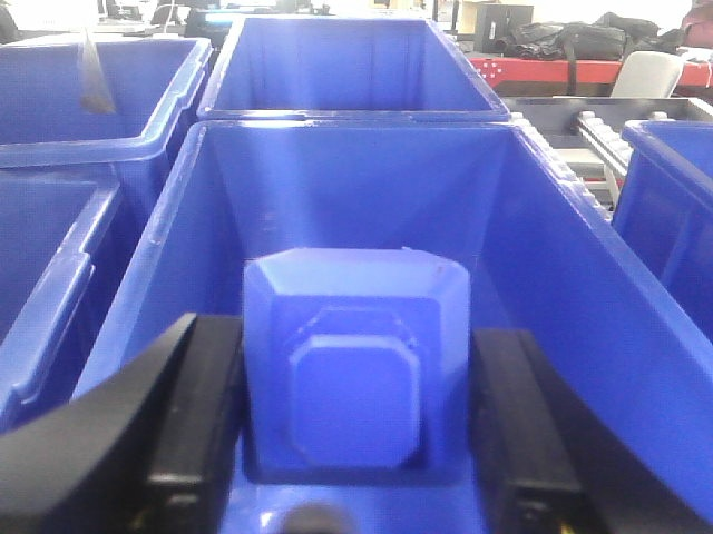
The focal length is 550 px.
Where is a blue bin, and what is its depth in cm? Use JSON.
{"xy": [283, 67], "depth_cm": 98.3}
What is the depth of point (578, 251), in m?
0.44
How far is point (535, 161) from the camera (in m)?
0.53
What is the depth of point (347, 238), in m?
0.64
